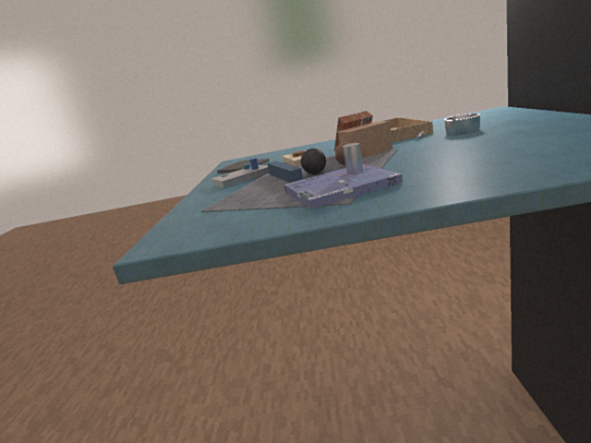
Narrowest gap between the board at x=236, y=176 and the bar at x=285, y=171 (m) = 0.014
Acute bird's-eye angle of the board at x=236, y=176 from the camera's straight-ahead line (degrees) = 60
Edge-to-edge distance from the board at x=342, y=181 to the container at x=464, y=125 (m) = 0.284
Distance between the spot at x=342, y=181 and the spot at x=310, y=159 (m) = 0.135
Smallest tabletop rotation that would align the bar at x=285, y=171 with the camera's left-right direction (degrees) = 67
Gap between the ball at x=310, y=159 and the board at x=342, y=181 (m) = 0.051
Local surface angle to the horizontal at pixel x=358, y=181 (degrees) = 2
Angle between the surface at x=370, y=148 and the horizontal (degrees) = 90
